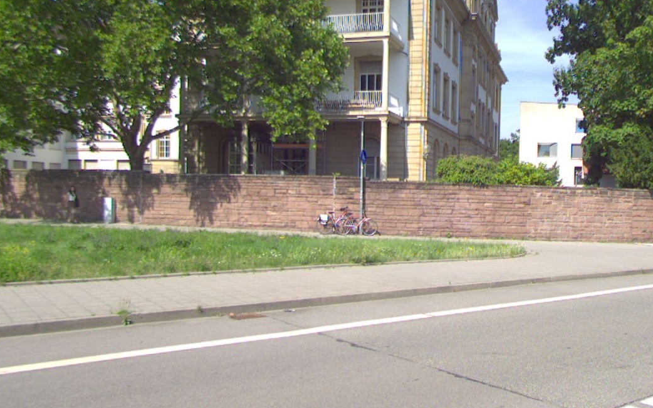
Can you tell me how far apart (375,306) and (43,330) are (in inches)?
178

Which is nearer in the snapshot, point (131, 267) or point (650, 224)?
point (131, 267)

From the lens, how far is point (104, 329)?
803 cm

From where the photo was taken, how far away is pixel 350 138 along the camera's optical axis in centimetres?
3901

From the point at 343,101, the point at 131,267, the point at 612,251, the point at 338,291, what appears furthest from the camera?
the point at 343,101

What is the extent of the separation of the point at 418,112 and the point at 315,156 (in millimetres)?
6710

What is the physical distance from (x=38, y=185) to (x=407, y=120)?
19.8 metres

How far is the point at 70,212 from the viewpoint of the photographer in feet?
95.6

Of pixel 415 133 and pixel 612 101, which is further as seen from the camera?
pixel 415 133

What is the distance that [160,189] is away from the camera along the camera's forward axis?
28728 mm

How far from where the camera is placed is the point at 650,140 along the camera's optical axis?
25.9 meters

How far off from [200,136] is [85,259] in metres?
29.8

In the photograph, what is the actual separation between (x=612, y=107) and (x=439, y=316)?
24187 millimetres

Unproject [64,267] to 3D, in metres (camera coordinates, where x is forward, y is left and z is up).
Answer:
(11.64, 4.57, -1.10)

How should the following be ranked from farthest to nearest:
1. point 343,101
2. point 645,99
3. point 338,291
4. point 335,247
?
point 343,101 > point 645,99 > point 335,247 > point 338,291

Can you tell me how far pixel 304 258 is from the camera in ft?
44.3

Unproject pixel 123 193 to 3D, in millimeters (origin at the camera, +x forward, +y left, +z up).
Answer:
(29591, 9086, 429)

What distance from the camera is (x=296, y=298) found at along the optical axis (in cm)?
981

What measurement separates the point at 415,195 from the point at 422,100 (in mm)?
13489

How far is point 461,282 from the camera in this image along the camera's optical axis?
466 inches

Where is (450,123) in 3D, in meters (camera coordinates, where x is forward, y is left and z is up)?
(44.53, -9.05, 5.66)

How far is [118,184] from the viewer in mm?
29693

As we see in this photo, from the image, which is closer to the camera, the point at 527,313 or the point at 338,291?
the point at 527,313
